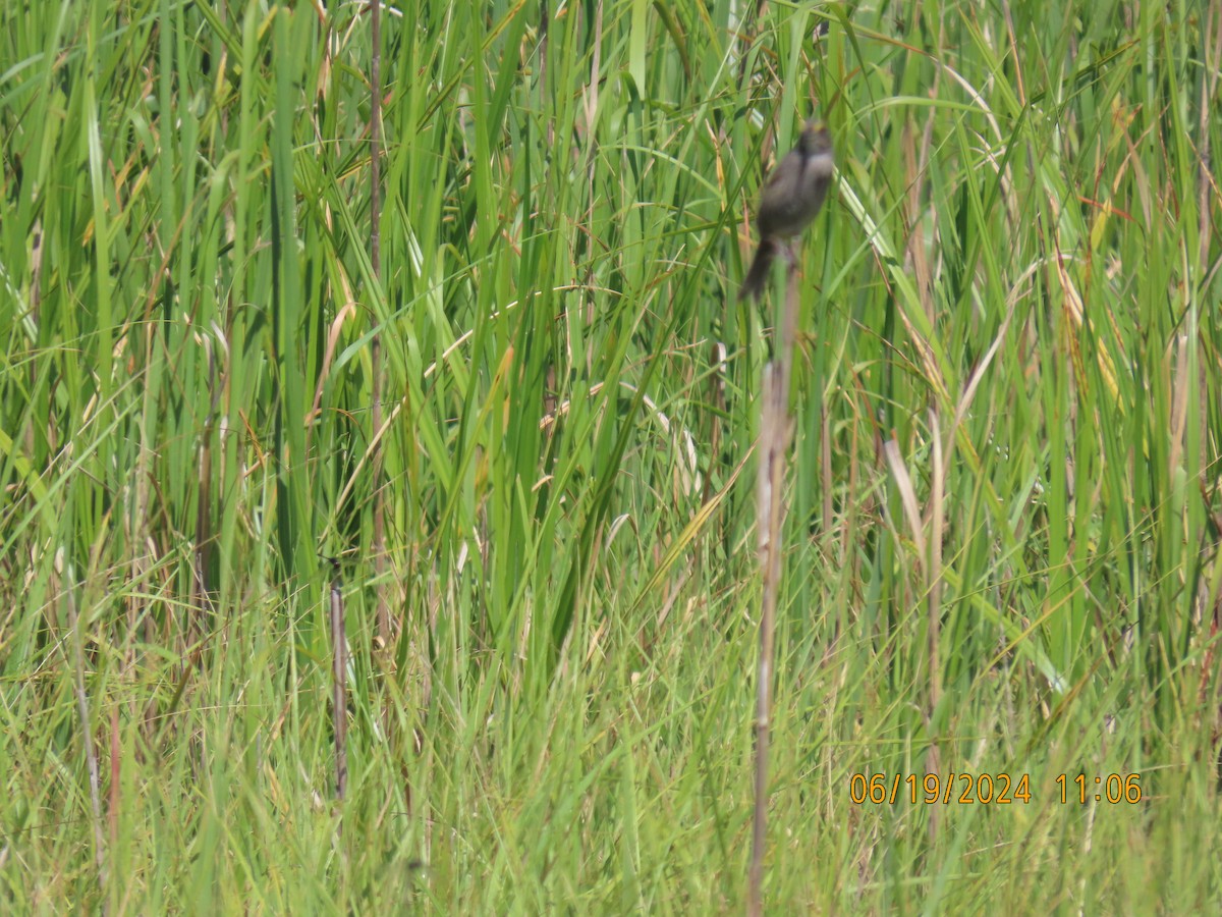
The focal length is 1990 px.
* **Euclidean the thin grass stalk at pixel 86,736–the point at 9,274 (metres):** 0.62
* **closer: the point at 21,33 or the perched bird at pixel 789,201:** perched bird at pixel 789,201
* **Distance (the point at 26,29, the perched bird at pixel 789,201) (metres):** 1.25
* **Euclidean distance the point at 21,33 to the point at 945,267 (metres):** 1.11
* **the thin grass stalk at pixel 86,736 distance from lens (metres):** 1.74
